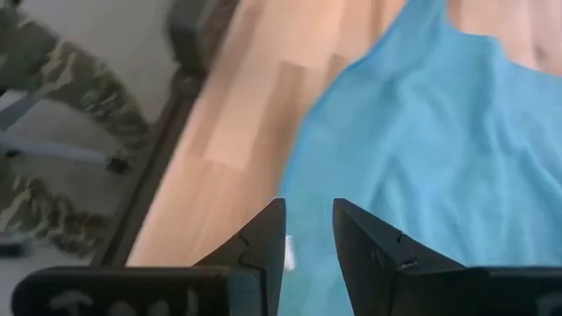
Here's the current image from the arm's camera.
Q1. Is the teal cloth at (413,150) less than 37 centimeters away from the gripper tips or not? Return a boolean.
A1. true

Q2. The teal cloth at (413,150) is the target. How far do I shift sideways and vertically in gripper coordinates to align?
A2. right: 10.1 centimeters, down: 2.2 centimeters

